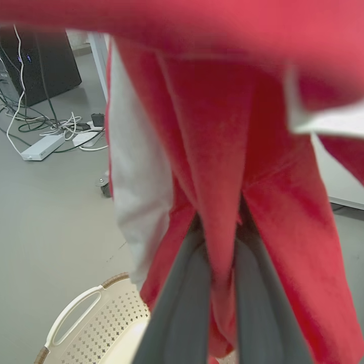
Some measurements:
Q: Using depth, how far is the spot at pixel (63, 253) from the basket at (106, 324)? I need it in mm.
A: 322 millimeters
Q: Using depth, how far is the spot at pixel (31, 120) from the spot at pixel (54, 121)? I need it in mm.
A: 163 millimeters
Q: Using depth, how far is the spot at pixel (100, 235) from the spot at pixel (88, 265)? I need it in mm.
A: 101 millimeters
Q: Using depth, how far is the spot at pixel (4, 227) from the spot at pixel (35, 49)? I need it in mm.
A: 1367 millimeters
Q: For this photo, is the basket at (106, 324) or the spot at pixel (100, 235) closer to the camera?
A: the basket at (106, 324)
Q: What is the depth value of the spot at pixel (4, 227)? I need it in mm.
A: 868 millimeters
